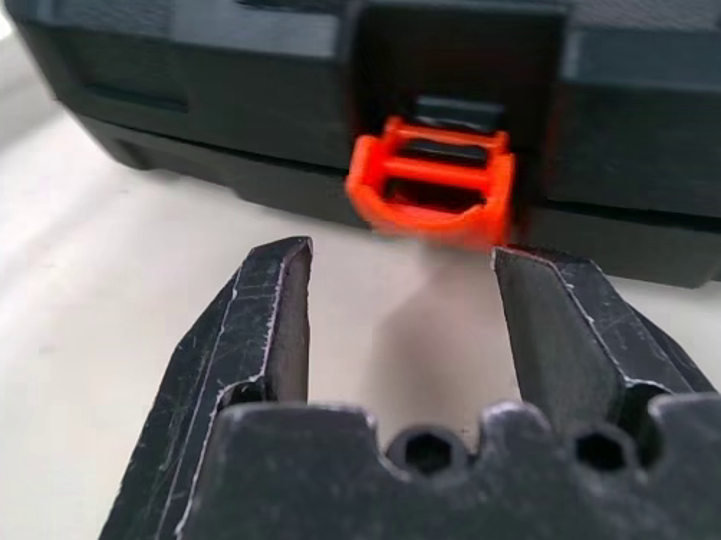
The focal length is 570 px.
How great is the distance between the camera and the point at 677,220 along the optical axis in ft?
0.310

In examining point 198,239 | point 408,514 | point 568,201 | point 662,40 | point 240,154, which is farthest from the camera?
point 198,239

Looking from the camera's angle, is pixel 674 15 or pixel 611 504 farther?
pixel 674 15

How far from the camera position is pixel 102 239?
0.157 m

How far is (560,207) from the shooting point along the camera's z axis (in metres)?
0.101

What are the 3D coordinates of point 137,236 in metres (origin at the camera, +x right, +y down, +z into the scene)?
(-0.061, -0.010, 0.156)

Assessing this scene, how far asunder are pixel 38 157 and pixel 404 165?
13.8 centimetres

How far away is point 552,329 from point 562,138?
0.030 m

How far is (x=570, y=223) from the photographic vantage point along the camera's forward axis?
0.103m

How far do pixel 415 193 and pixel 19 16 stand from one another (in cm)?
9.5

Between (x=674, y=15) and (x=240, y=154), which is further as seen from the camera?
(x=240, y=154)

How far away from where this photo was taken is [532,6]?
84mm

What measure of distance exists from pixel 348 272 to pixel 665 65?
3.24 inches

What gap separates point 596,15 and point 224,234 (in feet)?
0.342

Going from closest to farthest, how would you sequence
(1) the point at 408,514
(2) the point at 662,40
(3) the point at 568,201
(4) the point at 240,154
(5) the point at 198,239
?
(1) the point at 408,514, (2) the point at 662,40, (3) the point at 568,201, (4) the point at 240,154, (5) the point at 198,239

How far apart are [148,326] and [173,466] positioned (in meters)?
0.087

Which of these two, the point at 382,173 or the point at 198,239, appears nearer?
the point at 382,173

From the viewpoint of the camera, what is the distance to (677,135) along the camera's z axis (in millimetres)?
80

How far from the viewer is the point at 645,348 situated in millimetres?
67

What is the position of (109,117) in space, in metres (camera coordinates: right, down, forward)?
(-0.059, -0.036, 0.132)

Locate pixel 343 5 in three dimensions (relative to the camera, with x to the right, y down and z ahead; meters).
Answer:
(-0.003, -0.044, 0.092)

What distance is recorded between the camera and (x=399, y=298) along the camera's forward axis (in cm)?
13.2

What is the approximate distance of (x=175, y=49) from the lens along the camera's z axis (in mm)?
103
